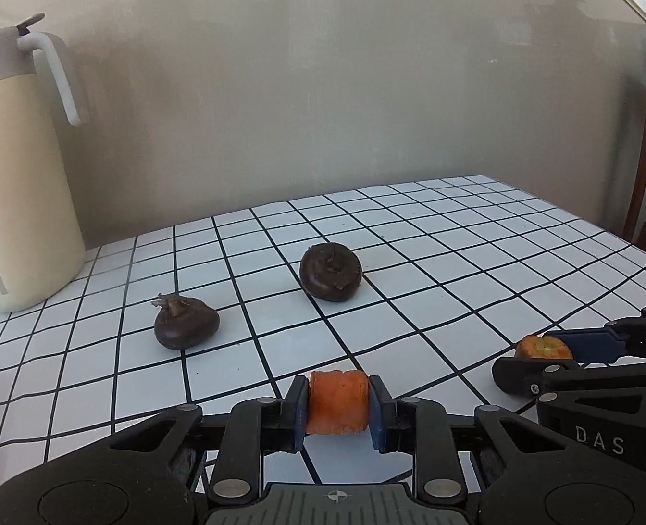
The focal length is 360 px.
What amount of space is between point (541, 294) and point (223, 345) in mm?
239

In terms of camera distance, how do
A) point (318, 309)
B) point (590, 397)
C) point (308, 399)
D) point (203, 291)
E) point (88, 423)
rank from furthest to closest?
point (203, 291)
point (318, 309)
point (88, 423)
point (308, 399)
point (590, 397)

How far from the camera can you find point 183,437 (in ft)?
0.246

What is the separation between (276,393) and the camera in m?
0.180

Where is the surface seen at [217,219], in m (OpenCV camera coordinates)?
(-0.123, -0.051, 0.407)

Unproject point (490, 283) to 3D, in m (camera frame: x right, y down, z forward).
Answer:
(0.132, 0.015, 0.263)

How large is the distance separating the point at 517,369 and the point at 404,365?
0.212 ft

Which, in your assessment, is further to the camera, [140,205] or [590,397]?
[140,205]

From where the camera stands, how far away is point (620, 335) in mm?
132

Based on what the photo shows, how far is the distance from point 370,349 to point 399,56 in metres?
0.423

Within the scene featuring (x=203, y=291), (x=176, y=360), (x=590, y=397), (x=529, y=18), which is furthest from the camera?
(x=529, y=18)

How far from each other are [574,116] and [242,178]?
709 millimetres

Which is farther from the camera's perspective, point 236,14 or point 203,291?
point 236,14

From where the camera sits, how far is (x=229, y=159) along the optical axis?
42.6cm

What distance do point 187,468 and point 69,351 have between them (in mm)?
208

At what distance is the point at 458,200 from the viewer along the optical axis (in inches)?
17.17

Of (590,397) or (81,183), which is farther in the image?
(81,183)

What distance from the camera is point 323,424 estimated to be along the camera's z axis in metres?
0.127

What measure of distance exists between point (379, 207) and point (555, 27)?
0.584 m

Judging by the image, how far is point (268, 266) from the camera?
302 mm

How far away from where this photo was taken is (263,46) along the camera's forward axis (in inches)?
14.93

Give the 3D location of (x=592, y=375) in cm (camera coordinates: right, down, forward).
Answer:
(10.0, 3.9, 10.1)

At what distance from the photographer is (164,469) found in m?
0.060
